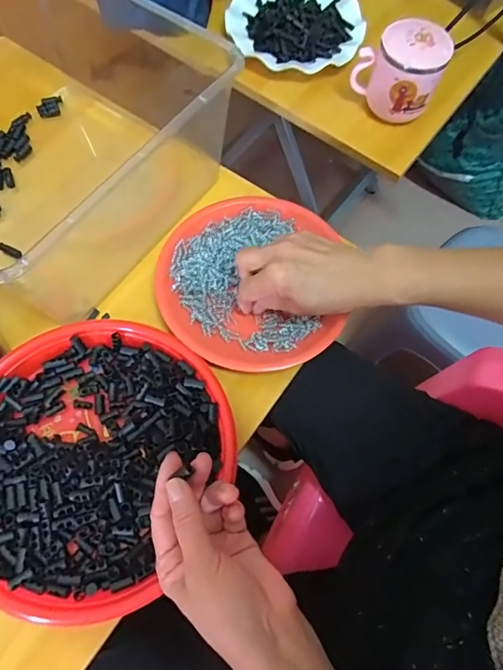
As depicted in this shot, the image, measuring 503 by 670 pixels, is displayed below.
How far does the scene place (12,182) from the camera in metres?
0.501

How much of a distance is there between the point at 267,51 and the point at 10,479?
1.882 ft

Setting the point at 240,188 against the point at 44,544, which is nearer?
the point at 44,544

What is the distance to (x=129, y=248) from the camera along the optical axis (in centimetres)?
48.8

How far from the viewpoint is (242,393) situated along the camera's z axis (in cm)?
43.0

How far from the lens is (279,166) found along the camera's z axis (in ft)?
3.655

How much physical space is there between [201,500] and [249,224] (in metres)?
0.282

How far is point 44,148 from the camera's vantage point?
0.521 metres

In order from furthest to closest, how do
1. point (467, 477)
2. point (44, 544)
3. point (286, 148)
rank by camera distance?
point (286, 148), point (467, 477), point (44, 544)

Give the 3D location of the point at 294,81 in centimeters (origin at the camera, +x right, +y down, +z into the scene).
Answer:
(5.5, -32.8, 56.6)

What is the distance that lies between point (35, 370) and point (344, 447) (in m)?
0.317

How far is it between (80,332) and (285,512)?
0.348 metres

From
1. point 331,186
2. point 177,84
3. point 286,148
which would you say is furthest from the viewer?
point 331,186

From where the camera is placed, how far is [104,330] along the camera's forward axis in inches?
16.37

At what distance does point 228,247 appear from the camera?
0.454 m

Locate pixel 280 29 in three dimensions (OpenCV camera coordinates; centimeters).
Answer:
(3.8, -39.5, 56.5)

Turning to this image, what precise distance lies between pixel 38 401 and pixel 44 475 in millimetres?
70

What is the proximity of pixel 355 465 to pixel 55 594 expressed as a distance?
0.971 feet

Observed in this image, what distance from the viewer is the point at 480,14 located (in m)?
0.627

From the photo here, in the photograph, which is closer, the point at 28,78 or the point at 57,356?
the point at 57,356

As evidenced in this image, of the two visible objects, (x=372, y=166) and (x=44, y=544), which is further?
(x=372, y=166)

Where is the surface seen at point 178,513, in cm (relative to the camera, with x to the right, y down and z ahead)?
(-4.9, 11.9, 29.1)

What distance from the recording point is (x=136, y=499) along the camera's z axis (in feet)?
1.196
